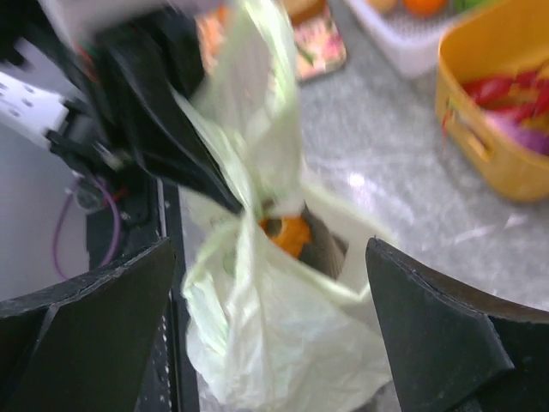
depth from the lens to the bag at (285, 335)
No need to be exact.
22 cm
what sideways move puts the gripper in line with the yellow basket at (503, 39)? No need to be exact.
28 cm right
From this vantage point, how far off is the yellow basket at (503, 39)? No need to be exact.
42 cm
